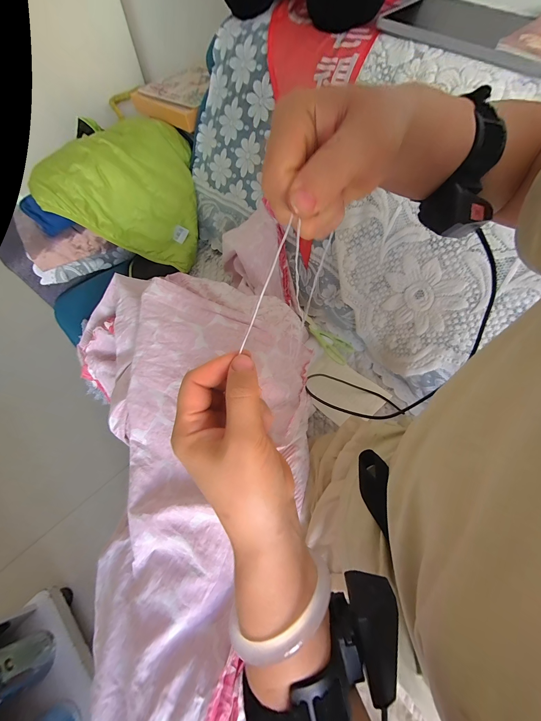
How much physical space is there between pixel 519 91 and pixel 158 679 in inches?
34.13

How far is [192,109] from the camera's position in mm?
752

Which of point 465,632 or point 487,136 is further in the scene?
point 487,136

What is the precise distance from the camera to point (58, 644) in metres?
0.65

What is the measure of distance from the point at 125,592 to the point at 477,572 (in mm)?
402

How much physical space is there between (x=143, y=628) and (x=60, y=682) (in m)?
0.61

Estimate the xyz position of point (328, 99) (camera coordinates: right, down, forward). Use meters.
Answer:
(0.031, -0.139, 0.143)

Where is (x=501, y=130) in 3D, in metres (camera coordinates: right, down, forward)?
(0.180, -0.180, 0.209)

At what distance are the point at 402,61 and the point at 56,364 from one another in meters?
1.70

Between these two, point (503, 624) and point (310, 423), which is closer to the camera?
point (503, 624)

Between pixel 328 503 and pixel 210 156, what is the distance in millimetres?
870

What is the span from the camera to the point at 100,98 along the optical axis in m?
1.38

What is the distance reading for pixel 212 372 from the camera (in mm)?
178

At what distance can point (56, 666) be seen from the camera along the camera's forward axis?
622mm

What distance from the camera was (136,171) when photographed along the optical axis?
0.72 metres

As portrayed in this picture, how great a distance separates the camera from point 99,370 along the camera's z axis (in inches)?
21.36

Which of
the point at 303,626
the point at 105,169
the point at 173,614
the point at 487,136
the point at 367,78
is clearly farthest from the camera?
the point at 105,169

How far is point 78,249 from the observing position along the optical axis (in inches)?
30.07

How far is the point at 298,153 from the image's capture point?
142 mm

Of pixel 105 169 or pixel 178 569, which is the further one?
pixel 105 169

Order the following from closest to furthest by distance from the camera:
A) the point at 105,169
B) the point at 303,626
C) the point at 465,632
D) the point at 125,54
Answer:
the point at 303,626 → the point at 465,632 → the point at 105,169 → the point at 125,54

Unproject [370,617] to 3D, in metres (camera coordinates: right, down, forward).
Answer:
(0.066, 0.170, 0.176)

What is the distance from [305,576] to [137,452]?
31.8cm
